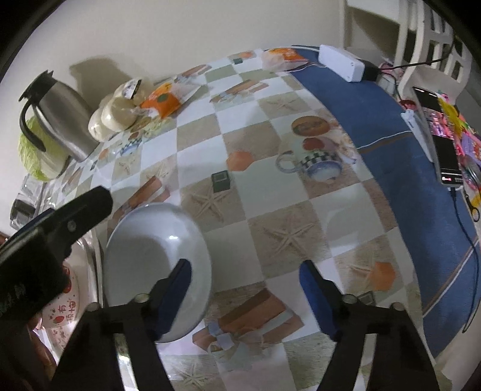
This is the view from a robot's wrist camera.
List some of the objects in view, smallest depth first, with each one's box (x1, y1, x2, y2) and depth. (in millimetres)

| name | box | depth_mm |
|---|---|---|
| white bowl | [103, 203, 212, 342] | 159 |
| orange plastic packet | [260, 48, 309, 72] | 252 |
| orange plastic packet | [140, 81, 201, 119] | 254 |

